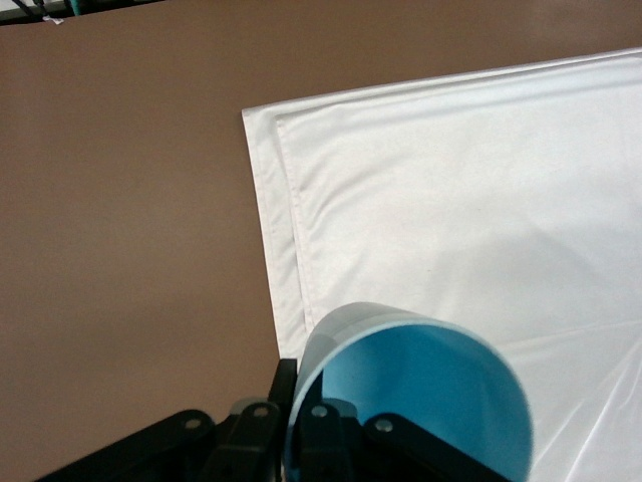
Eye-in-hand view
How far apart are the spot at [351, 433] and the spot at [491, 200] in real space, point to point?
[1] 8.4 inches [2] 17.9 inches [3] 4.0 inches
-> [2] 17.9 inches
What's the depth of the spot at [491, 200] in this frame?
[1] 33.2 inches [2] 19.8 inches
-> [2] 19.8 inches
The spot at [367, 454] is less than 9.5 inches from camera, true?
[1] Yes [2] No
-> [1] Yes
